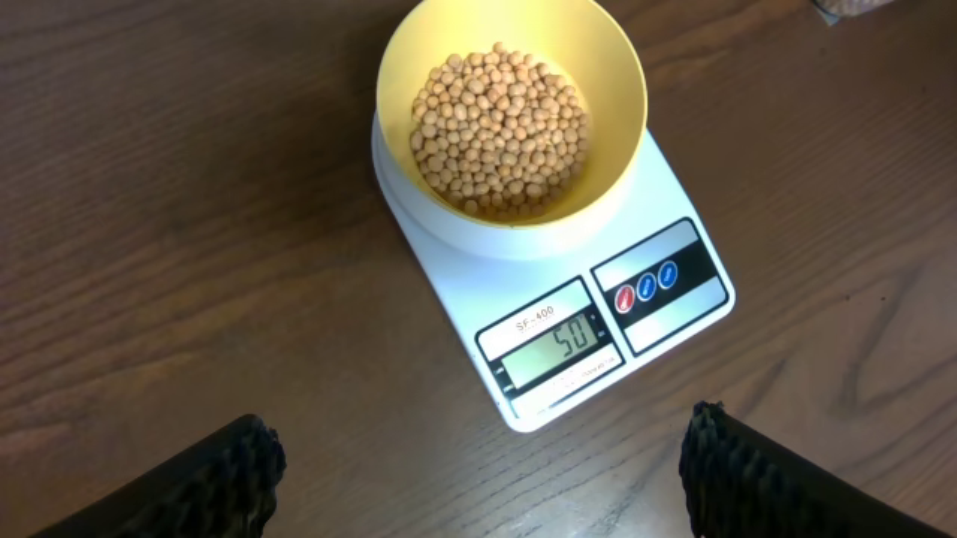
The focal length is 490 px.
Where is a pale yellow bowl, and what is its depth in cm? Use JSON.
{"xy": [562, 30], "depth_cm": 23.7}
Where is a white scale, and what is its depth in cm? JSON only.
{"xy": [565, 319], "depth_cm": 26.3}
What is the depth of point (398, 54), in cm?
21.7
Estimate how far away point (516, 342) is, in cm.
25.8
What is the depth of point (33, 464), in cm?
24.9
